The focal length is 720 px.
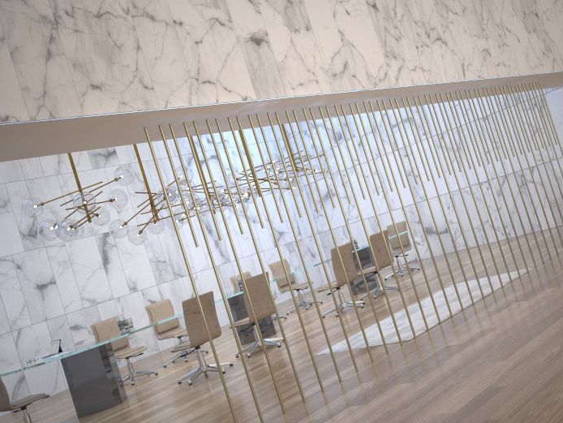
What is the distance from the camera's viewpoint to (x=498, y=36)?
9.40m

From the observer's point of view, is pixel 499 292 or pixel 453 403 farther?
pixel 499 292

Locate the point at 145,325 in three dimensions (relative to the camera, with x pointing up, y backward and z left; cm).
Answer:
(-140, -893, 166)

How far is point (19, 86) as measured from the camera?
4581 mm

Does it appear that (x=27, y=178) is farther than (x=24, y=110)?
Yes

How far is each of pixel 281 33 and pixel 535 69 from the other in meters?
5.03

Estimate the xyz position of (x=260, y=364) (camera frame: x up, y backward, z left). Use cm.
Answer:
(-182, -858, 25)

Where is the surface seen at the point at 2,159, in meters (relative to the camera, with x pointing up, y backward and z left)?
(0.38, -5.39, 2.04)

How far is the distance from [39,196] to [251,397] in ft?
25.7

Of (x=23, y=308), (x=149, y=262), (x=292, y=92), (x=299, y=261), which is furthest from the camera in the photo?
(x=299, y=261)

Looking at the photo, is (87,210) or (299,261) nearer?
(87,210)

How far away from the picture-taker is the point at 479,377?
492 cm

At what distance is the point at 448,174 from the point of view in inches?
596

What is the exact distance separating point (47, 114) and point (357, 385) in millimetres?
3190

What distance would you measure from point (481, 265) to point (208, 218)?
6.46 metres

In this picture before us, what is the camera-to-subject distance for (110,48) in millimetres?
5121

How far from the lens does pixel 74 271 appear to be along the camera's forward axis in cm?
1329

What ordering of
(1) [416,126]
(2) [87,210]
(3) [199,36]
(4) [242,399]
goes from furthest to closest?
(2) [87,210], (1) [416,126], (4) [242,399], (3) [199,36]

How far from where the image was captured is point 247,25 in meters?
6.13

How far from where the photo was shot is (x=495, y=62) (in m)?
9.16

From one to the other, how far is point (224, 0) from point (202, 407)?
3.84m

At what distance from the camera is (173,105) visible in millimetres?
5376

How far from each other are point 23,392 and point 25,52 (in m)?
8.90
